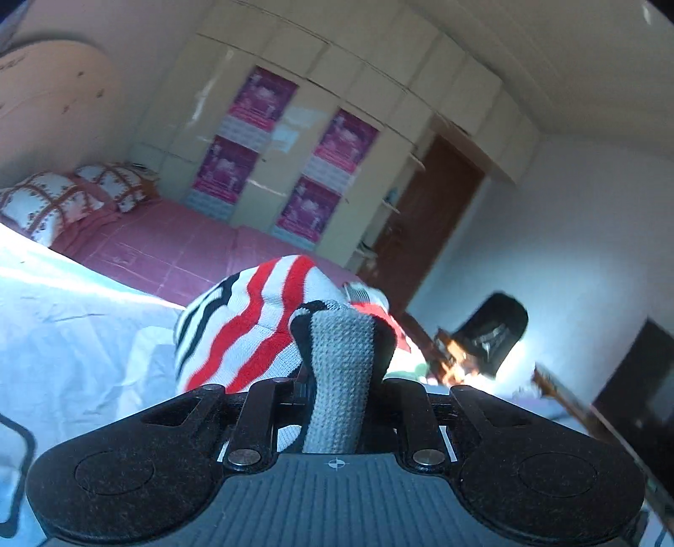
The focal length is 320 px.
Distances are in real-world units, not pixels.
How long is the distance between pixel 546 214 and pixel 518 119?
1.04 meters

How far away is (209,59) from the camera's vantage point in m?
1.72

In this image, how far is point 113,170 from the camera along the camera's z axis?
1203 mm

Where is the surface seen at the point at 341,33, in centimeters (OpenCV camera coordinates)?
(3.5, -197.0, 184.0)

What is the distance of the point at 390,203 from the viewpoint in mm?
3004

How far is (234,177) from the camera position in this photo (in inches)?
87.29

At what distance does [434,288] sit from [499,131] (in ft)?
6.28

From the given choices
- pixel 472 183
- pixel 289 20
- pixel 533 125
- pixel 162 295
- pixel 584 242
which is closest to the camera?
pixel 162 295

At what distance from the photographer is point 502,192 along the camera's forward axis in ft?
9.92

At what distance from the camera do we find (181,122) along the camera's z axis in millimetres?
1893

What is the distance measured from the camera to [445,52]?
2.05 m

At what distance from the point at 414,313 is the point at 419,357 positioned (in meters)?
2.42

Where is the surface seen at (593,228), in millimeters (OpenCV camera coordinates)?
(2177, -522, 1989)

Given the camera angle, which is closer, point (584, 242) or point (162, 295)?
point (162, 295)

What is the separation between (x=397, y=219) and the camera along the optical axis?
3235 millimetres

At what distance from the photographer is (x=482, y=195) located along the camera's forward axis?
10.708 feet

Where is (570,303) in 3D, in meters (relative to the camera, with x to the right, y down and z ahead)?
(1.902, 0.106, 2.071)

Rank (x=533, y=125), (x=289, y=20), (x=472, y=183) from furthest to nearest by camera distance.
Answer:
(x=472, y=183) → (x=533, y=125) → (x=289, y=20)

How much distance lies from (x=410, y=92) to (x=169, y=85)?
189.5 centimetres

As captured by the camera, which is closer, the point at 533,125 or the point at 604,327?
the point at 604,327

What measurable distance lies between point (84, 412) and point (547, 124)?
3.77m

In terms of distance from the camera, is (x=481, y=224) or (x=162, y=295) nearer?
(x=162, y=295)

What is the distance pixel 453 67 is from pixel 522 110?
3.176 feet
